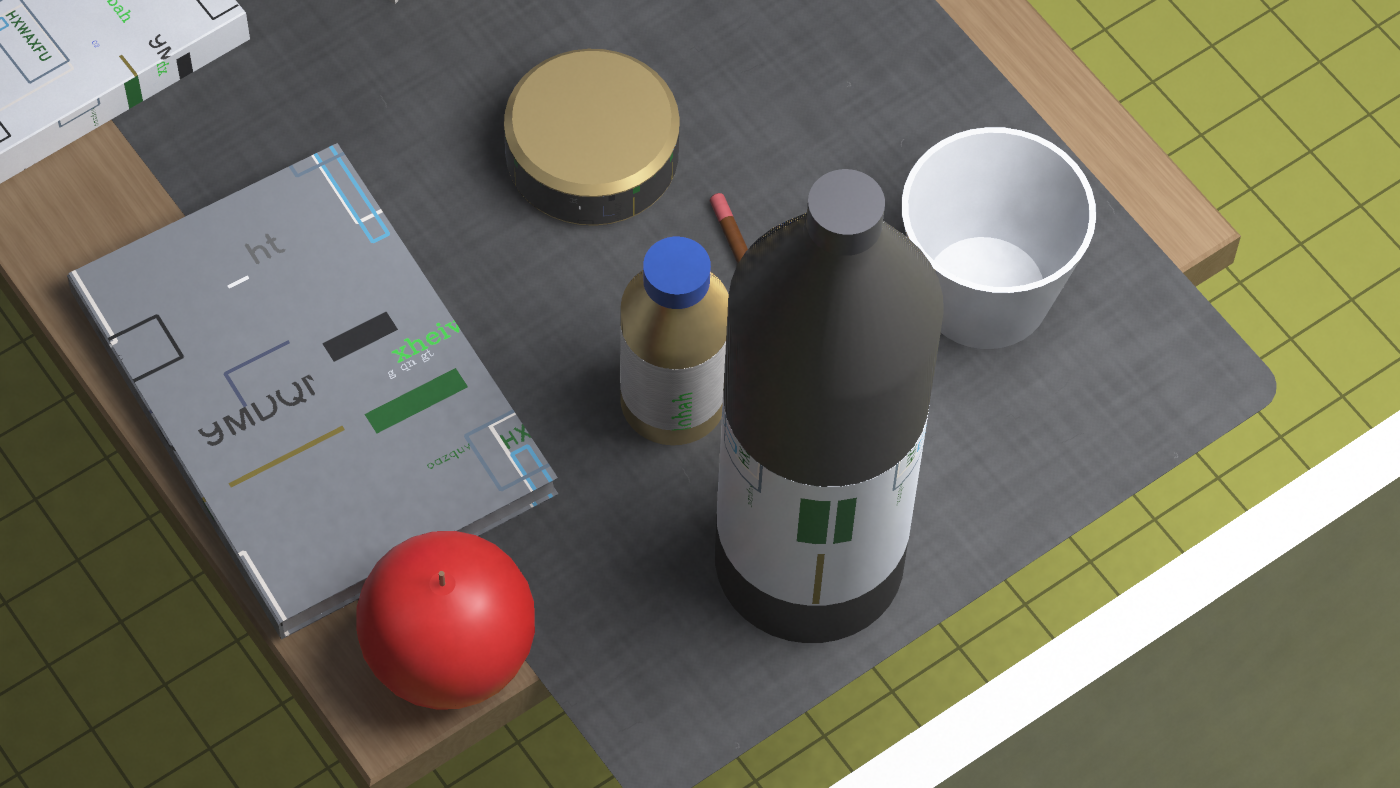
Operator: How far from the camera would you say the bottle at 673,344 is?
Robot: Approx. 5.4 feet.
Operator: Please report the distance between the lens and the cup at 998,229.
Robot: Approx. 5.8 feet.
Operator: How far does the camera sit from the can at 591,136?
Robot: Approx. 5.8 feet.
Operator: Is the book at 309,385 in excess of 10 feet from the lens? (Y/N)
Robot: N.
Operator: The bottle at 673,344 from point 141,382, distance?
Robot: Approx. 0.9 feet.
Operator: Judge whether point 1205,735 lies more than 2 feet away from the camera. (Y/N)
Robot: Y.
